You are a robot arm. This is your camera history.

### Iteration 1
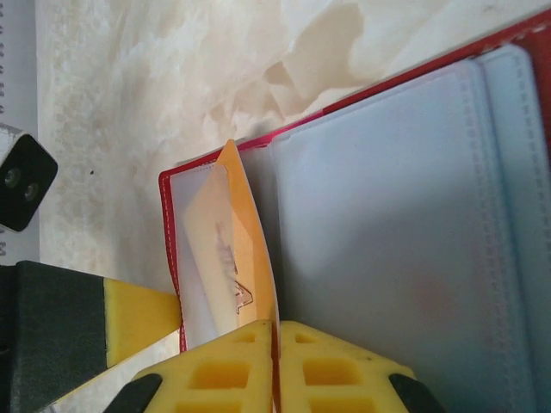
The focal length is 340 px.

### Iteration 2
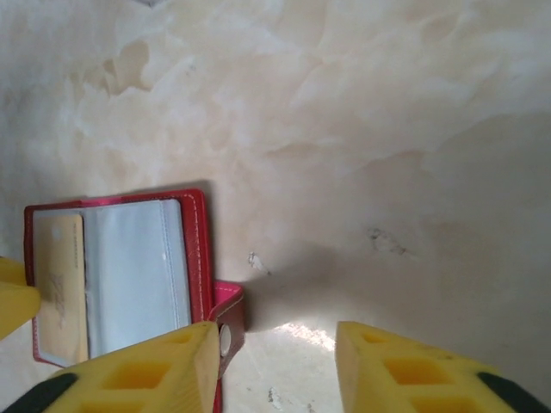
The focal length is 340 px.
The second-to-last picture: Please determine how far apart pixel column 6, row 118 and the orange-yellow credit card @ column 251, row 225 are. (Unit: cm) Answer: 57.1
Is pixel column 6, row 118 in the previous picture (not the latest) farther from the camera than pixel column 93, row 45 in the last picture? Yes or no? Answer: Yes.
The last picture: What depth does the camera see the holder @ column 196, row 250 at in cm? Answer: 14.8
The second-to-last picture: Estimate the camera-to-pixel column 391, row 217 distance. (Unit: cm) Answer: 8.2
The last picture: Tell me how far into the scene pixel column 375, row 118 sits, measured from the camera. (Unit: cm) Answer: 11.2
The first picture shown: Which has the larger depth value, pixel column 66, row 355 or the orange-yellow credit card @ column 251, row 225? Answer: pixel column 66, row 355
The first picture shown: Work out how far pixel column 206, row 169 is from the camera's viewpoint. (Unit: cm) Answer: 13.9
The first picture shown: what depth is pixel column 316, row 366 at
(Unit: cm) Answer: 7.1
